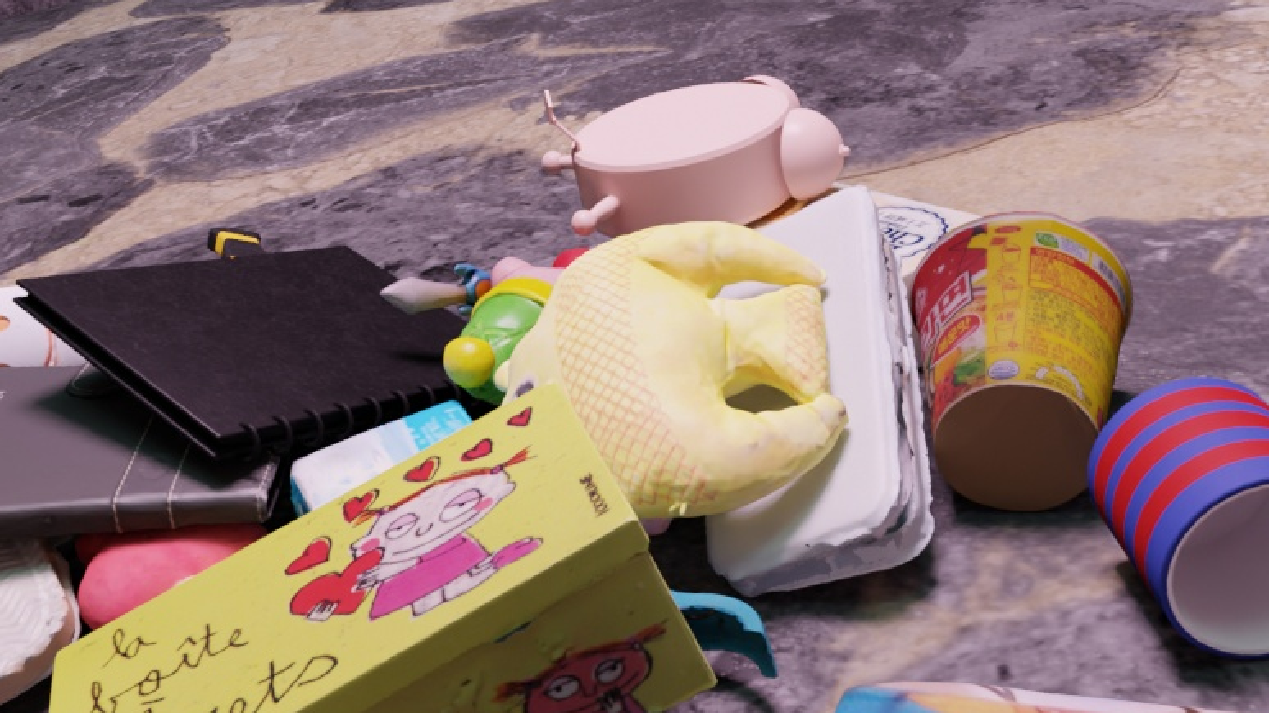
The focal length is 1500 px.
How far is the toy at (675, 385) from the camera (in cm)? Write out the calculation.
Opposite edges: (497, 372), (829, 370)
Physical size ≈ 14.4 cm
Size in pixels = sqrt((829 - 497)^2 + (372 - 370)^2) = 332 px
Distance from the camera = focal length * physical size / size in pixels = 1500 * 14.4 / 332 = 65.1 cm
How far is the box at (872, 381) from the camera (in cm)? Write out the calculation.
Opposite edges: (790, 210), (829, 583)
Physical size ≈ 16.9 cm
Size in pixels = sqrt((829 - 790)^2 + (583 - 210)^2) = 375 px
Distance from the camera = focal length * physical size / size in pixels = 1500 * 16.9 / 375 = 67.6 cm
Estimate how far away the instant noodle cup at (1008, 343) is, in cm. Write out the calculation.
Opposite edges: (1021, 213), (1021, 511)
Physical size ≈ 13.2 cm
Size in pixels = 511 - 213 = 298 px
Distance from the camera = focal length * physical size / size in pixels = 1500 * 13.2 / 298 = 66.4 cm
